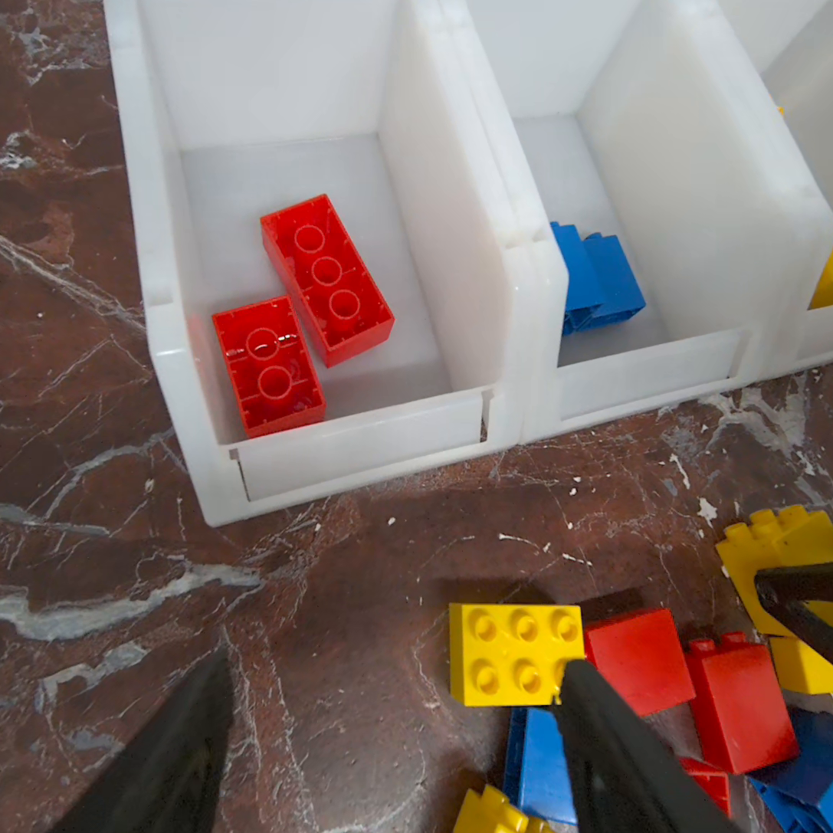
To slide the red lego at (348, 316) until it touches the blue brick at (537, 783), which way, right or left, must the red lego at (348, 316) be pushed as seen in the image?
Right.

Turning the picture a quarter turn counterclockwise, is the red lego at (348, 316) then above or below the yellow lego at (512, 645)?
Below.

